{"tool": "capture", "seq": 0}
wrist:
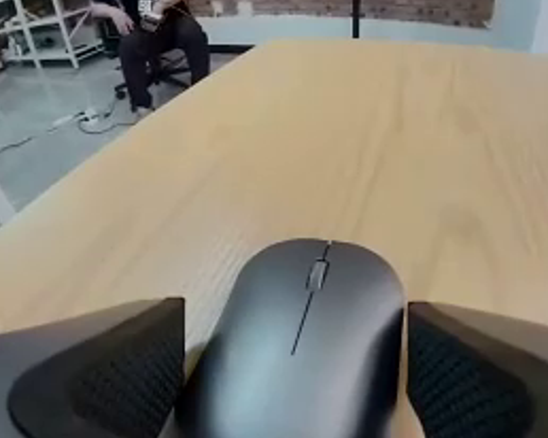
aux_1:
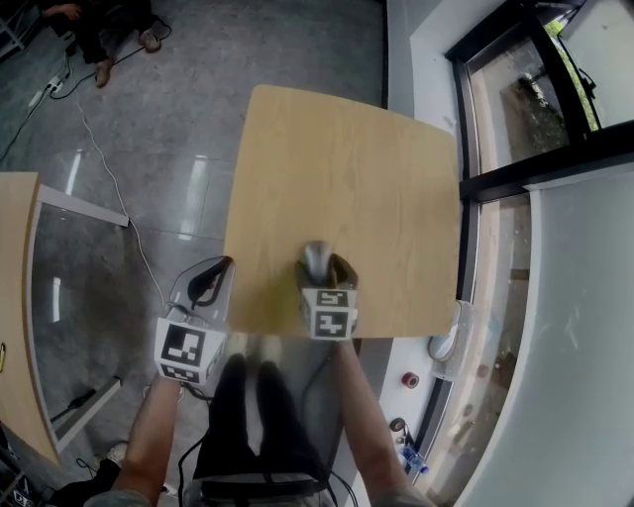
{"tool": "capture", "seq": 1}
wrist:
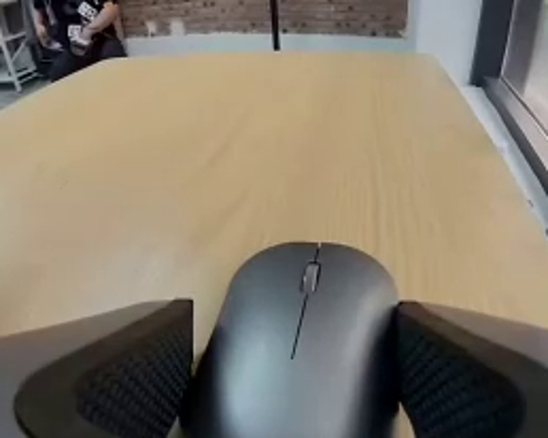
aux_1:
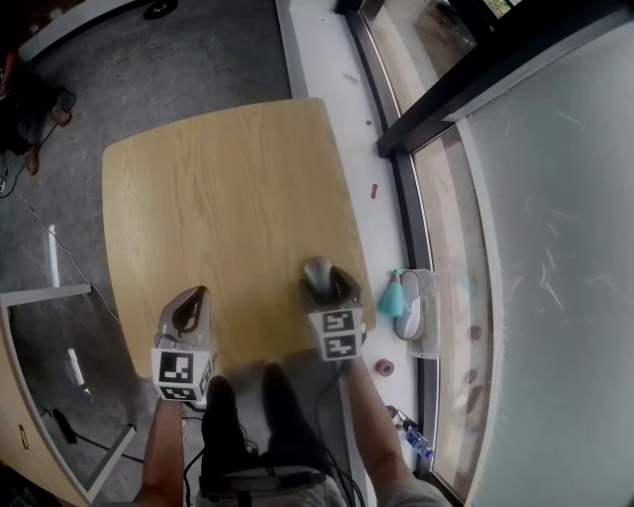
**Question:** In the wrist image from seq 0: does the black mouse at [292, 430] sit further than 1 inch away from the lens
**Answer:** Yes.

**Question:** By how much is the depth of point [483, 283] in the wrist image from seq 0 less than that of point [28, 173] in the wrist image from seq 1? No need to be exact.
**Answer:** 4 inches.

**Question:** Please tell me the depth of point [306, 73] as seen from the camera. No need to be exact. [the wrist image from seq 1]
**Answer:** About 14 inches.

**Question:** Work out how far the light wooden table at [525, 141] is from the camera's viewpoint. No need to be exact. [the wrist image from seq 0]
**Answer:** About 7 inches.

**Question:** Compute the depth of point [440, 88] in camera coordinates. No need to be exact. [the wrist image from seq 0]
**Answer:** About 10 inches.

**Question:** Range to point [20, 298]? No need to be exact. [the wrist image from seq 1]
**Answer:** About 6 inches.

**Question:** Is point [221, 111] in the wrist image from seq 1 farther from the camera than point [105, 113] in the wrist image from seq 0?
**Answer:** No.

